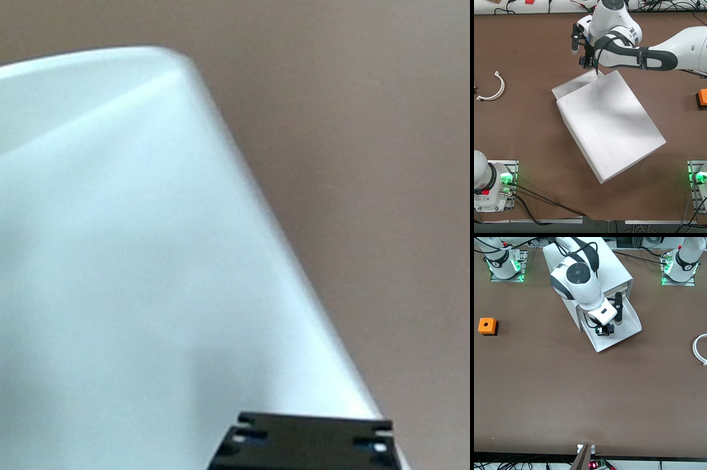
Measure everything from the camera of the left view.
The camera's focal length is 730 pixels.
point [40, 338] or point [361, 174] in front: point [40, 338]
point [120, 82] depth (from camera): 328 millimeters
point [329, 399] depth from viewpoint: 309 millimeters
real distance point [425, 34] to point [40, 338]: 256 millimeters
point [120, 82]–point [361, 174] distance: 134 millimeters
dist point [317, 271] to point [329, 399]: 87 millimeters
